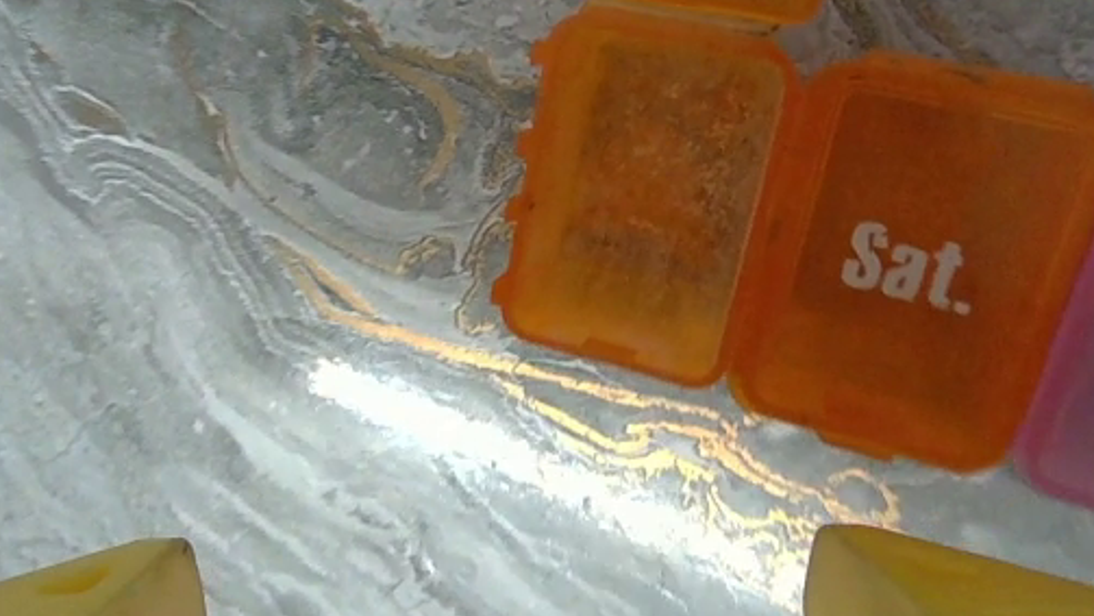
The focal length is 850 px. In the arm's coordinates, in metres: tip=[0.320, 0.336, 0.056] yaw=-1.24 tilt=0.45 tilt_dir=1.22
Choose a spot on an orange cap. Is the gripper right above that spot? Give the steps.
Orange cap: at (938, 194)
Spot straight below the gripper: (586, 450)
Error right in the picture ≈ 0.042 m
Error up in the picture ≈ 0.040 m
Picture right, in the arm's axes = (cos(yaw), sin(yaw)) = (cos(-1.24), sin(-1.24)) = (0.325, -0.946)
Picture up, in the arm's axes = (-sin(yaw), cos(yaw)) = (0.946, 0.325)
Move = error right * picture right + error up * picture up = 0.042 * (0.325, -0.946) + 0.040 * (0.946, 0.325) = (0.051, -0.027) m
Target = tip + move = (0.320, 0.336) + (0.051, -0.027) = (0.371, 0.309) m
Length of the move = sqrt(0.051^2 + (-0.027)^2) = 0.058 m
Lined up (within 0.02 m)? 0.058 >= 0.02, so no
